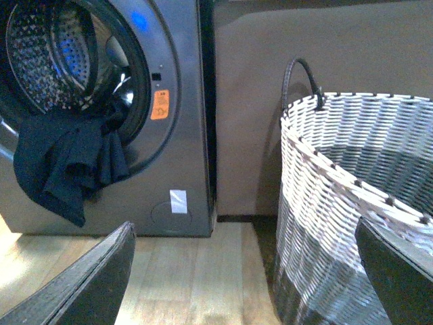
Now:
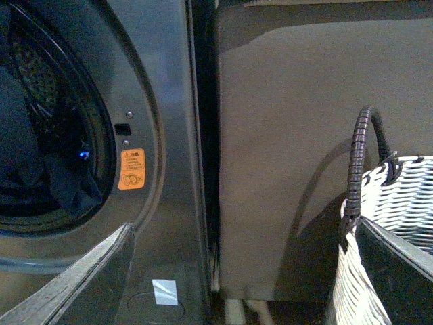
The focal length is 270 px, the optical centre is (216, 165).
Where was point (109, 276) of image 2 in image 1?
on the gripper
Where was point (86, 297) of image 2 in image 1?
on the gripper
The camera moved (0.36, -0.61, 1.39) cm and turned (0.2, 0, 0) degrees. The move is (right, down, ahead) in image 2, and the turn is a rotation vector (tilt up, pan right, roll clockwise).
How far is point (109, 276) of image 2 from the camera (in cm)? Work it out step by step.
In image 1: it moves with the camera, so can't triangulate
Estimated depth: about 8.0 cm
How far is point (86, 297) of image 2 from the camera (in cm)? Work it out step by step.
In image 1: it moves with the camera, so can't triangulate
Estimated depth: about 6.9 cm
